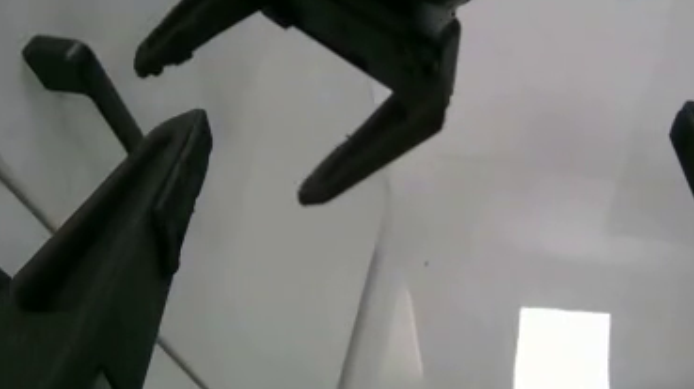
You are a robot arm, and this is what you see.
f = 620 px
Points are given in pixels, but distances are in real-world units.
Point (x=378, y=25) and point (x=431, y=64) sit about 3 centimeters from each other.
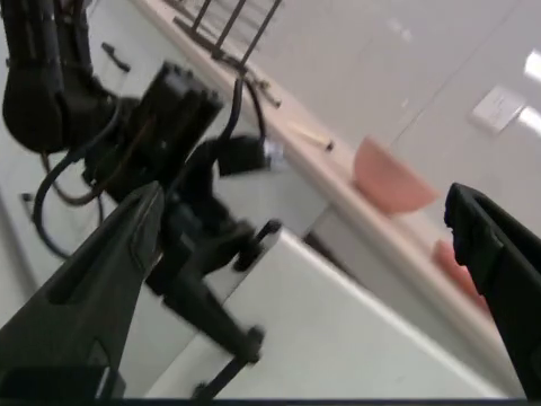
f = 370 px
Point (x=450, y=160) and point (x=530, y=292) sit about 96 centimeters from each other.
